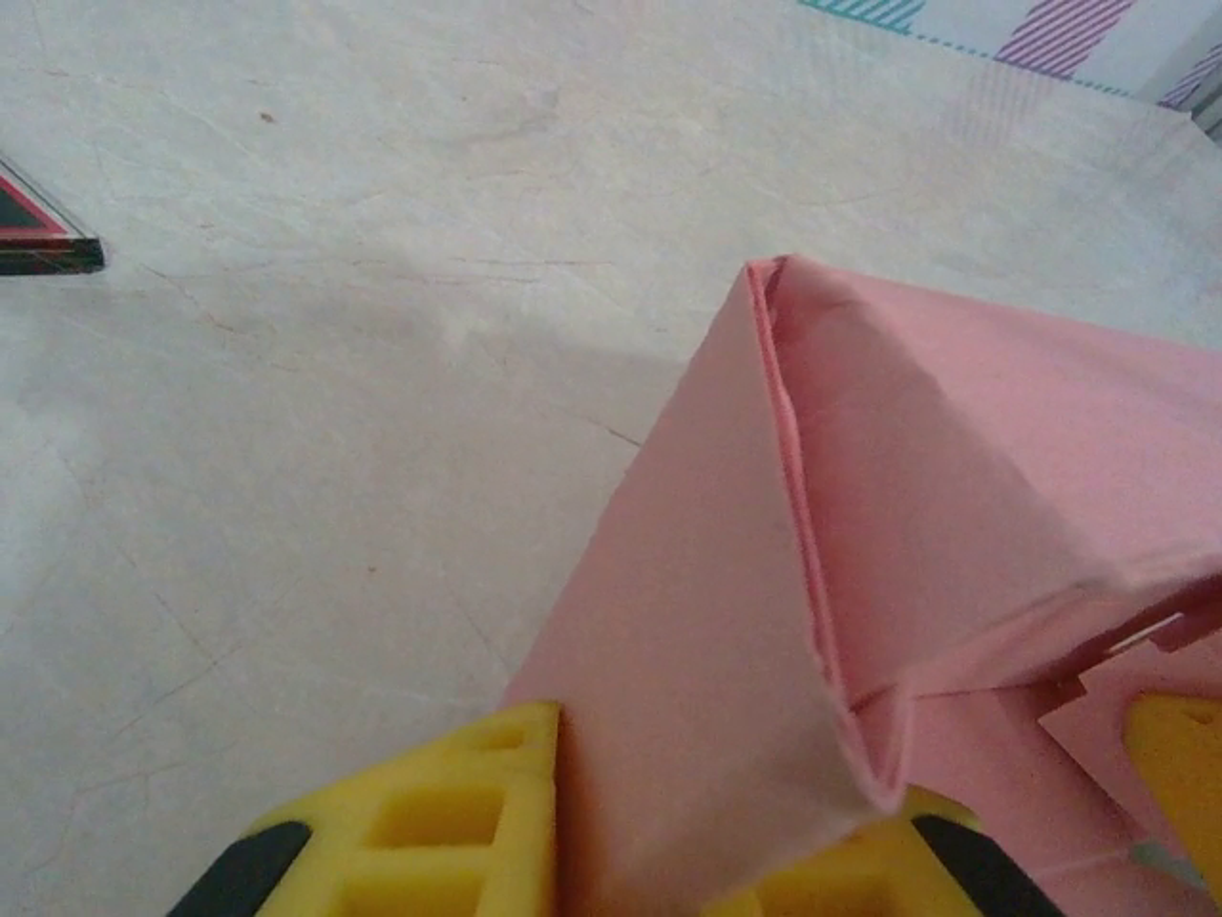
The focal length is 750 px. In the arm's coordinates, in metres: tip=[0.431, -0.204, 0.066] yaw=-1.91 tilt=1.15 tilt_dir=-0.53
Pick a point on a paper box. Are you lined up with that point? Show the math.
Paper box: at (841, 497)
Spot straight below the gripper: (606, 744)
Offset right in the picture: about 0.009 m
Offset up in the picture: about 0.014 m
Picture right, in the arm's axes = (cos(yaw), sin(yaw)) = (cos(-1.91), sin(-1.91)) = (-0.333, -0.943)
Picture up, in the arm's axes = (-sin(yaw), cos(yaw)) = (0.943, -0.333)
Move = offset right * picture right + offset up * picture up = 0.009 * (-0.333, -0.943) + 0.014 * (0.943, -0.333) = (0.010, -0.013) m
Target = tip + move = (0.431, -0.204) + (0.010, -0.013) = (0.441, -0.217) m
Length of the move = sqrt(0.010^2 + (-0.013)^2) = 0.016 m
Lined up (within 0.02 m)? 0.016 < 0.02, so yes
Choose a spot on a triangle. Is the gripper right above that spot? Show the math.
Triangle: at (39, 220)
Spot straight below the gripper: (606, 744)
Offset right in the picture: about -0.105 m
Offset up in the picture: about 0.099 m
Picture right, in the arm's axes = (cos(yaw), sin(yaw)) = (cos(-1.91), sin(-1.91)) = (-0.333, -0.943)
Picture up, in the arm's axes = (-sin(yaw), cos(yaw)) = (0.943, -0.333)
Move = offset right * picture right + offset up * picture up = -0.105 * (-0.333, -0.943) + 0.099 * (0.943, -0.333) = (0.128, 0.066) m
Target = tip + move = (0.431, -0.204) + (0.128, 0.066) = (0.559, -0.138) m
Length of the move = sqrt(0.128^2 + 0.066^2) = 0.144 m
Lined up (within 0.02 m)? 0.144 >= 0.02, so no
